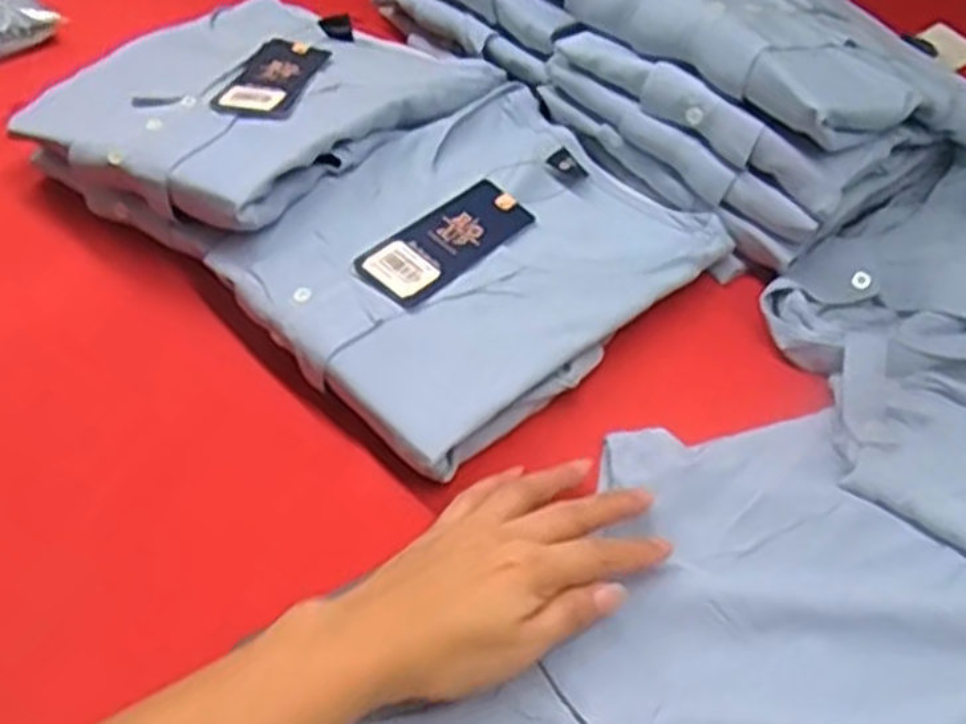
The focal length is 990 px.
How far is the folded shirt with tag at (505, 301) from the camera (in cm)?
60.2
